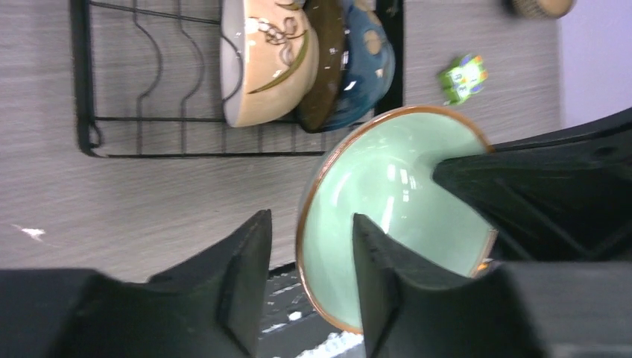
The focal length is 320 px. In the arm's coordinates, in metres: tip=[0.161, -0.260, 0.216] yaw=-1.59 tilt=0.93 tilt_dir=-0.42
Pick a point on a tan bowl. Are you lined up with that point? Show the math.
Tan bowl: pixel (268, 63)
Where the gripper would land if lowered straight down: (309, 219)
Error right in the image: about 0.008 m (as if seen from straight overhead; perspective puts the point's pixel left of the landing spot)
Error up in the image: about 0.094 m
Image right, in the arm's axes = (cos(yaw), sin(yaw)) = (cos(-1.59), sin(-1.59)) = (-0.019, -1.000)
Image up, in the arm's axes = (-sin(yaw), cos(yaw)) = (1.000, -0.019)
Move = error right * image right + error up * image up = 0.008 * (-0.019, -1.000) + 0.094 * (1.000, -0.019) = (0.094, -0.010) m
Target = tip + move = (0.161, -0.260) + (0.094, -0.010) = (0.255, -0.270) m
Distance to move = sqrt(0.094^2 + (-0.010)^2) = 0.095 m
Lined up (within 0.02 m)? 0.095 >= 0.02, so no
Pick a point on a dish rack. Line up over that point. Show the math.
Dish rack: pixel (217, 136)
Where the gripper would land if lowered straight down: (309, 219)
Error right in the image: about -0.002 m
Error up in the image: about 0.056 m
Image right, in the arm's axes = (cos(yaw), sin(yaw)) = (cos(-1.59), sin(-1.59)) = (-0.019, -1.000)
Image up, in the arm's axes = (-sin(yaw), cos(yaw)) = (1.000, -0.019)
Move = error right * image right + error up * image up = -0.002 * (-0.019, -1.000) + 0.056 * (1.000, -0.019) = (0.056, 0.001) m
Target = tip + move = (0.161, -0.260) + (0.056, 0.001) = (0.217, -0.259) m
Distance to move = sqrt(0.056^2 + 0.001^2) = 0.056 m
Lined up already (within 0.02 m)? 0.056 >= 0.02, so no
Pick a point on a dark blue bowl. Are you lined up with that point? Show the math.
Dark blue bowl: pixel (370, 66)
Where the gripper would land if lowered straight down: (309, 219)
Error right in the image: about 0.085 m
Error up in the image: about 0.101 m
Image right, in the arm's axes = (cos(yaw), sin(yaw)) = (cos(-1.59), sin(-1.59)) = (-0.019, -1.000)
Image up, in the arm's axes = (-sin(yaw), cos(yaw)) = (1.000, -0.019)
Move = error right * image right + error up * image up = 0.085 * (-0.019, -1.000) + 0.101 * (1.000, -0.019) = (0.099, -0.087) m
Target = tip + move = (0.161, -0.260) + (0.099, -0.087) = (0.260, -0.347) m
Distance to move = sqrt(0.099^2 + (-0.087)^2) = 0.132 m
Lined up (within 0.02 m)? 0.132 >= 0.02, so no
